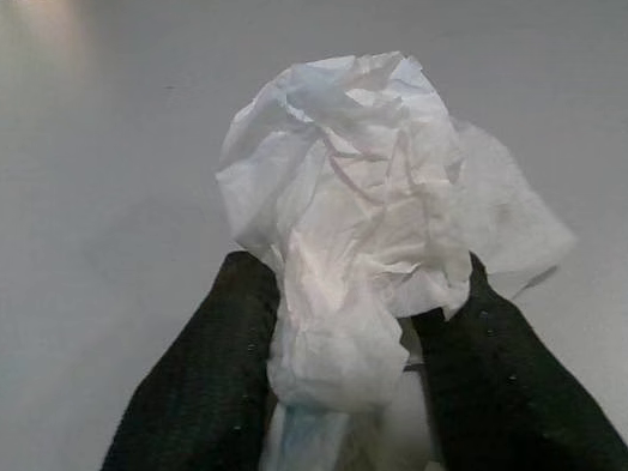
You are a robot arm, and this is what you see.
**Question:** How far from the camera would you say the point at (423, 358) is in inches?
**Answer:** 3.4

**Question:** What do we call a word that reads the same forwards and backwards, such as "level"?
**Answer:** A word that reads the same in both directions is called a palindrome.

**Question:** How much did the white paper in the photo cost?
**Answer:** Can't tell from the photo.

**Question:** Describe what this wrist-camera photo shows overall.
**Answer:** Two dark gripper fingers reach in from the bottom of the view, with crumpled, thin white paper bunched up between and above them. Behind it is a plain, smooth grey surface, and there are some pale, bluish bits near the bottom between the fingers.

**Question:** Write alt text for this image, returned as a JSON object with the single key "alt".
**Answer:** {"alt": "Crumpled white paper between two dark gripper fingers above a plain grey surface"}

